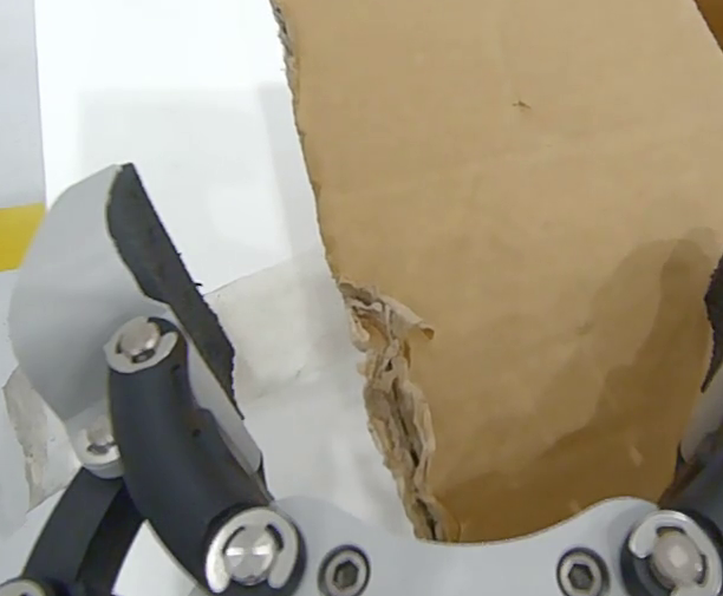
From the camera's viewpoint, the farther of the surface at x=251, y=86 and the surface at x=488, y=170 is the surface at x=251, y=86.
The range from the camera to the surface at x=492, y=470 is one hundred thirteen millimetres.
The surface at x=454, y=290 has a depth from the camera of one hundred sixteen millimetres.
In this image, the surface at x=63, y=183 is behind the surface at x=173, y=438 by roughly one hundred fifty-nine millimetres.
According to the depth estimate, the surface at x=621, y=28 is one hundred twenty-eight millimetres from the camera.
